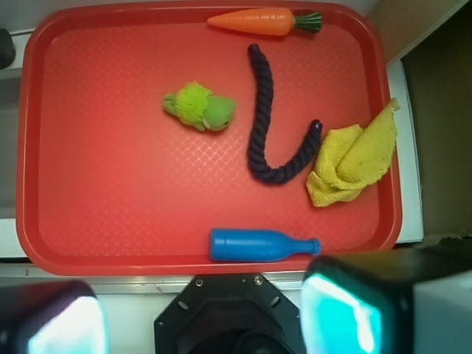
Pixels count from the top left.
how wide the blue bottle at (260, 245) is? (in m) around 0.031 metres
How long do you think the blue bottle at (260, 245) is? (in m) around 0.113 metres
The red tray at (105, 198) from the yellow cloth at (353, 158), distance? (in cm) around 26.6 centimetres
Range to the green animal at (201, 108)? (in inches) around 10.3 inches
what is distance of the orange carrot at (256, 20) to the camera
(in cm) around 29.0 centimetres
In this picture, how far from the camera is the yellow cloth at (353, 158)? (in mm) around 279 millimetres
